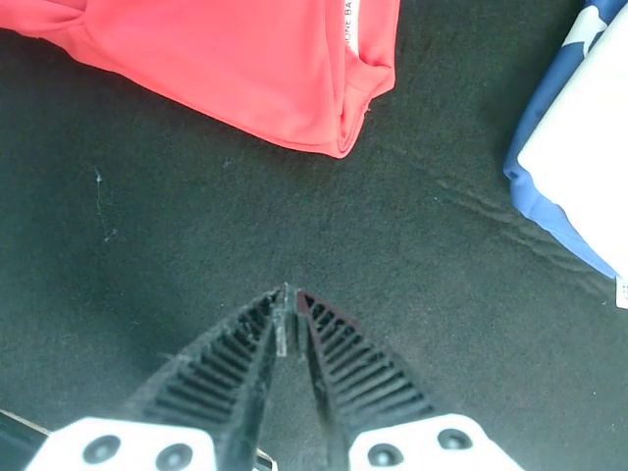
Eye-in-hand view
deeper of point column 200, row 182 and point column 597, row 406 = point column 597, row 406
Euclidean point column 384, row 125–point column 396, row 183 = 36mm
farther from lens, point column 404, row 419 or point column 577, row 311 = point column 577, row 311
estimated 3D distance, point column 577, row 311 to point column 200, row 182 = 259mm
